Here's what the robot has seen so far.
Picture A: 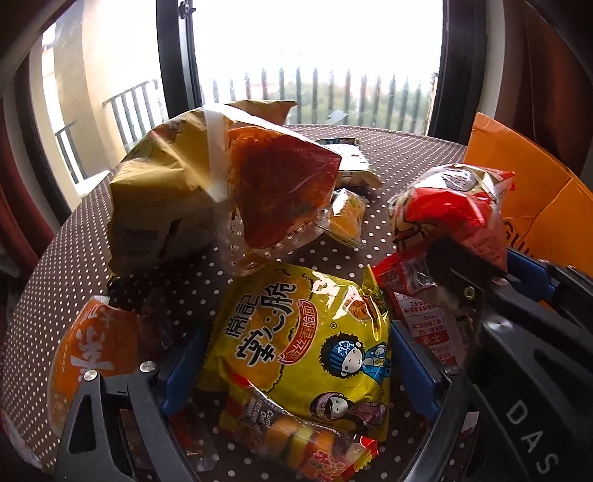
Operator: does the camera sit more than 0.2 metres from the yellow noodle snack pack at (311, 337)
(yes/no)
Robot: no
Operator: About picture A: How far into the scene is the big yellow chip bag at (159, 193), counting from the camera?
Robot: 0.066 metres
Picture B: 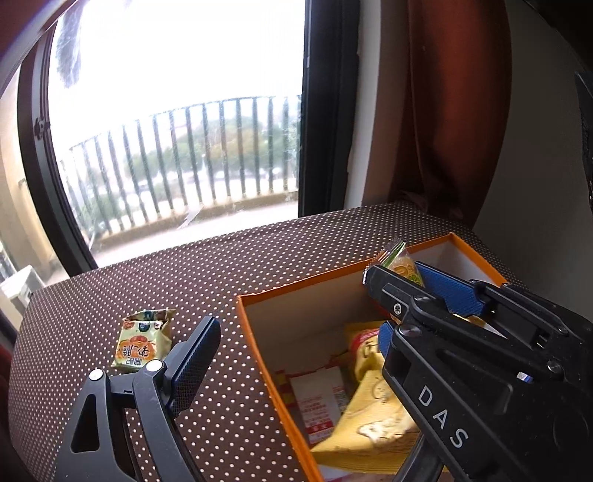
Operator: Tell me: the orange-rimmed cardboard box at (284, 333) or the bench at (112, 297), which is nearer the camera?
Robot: the orange-rimmed cardboard box
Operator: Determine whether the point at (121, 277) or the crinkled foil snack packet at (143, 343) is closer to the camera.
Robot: the crinkled foil snack packet at (143, 343)
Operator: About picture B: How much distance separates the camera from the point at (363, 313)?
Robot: 0.265 metres
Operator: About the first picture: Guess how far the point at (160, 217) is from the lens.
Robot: 0.074 metres
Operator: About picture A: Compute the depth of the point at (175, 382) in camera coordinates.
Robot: 0.065 metres
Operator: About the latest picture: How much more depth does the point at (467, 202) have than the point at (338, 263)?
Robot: 0.080 metres
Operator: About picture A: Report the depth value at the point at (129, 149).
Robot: 1.581 metres
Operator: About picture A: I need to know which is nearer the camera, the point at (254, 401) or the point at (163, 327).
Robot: the point at (254, 401)
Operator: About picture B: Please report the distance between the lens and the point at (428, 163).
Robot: 0.438 metres
